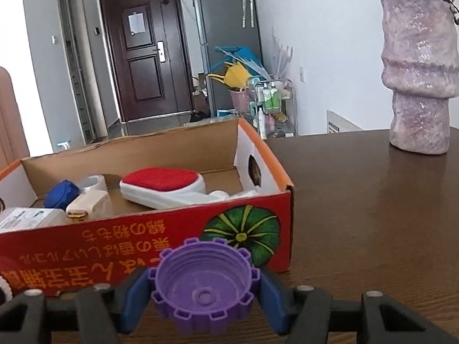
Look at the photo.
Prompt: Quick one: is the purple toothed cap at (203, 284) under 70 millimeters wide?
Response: Yes

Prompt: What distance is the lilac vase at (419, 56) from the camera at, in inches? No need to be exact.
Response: ~13 inches

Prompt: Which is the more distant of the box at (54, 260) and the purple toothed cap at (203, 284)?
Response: The box

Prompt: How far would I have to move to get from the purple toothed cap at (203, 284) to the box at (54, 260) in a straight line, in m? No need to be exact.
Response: ~0.14 meters

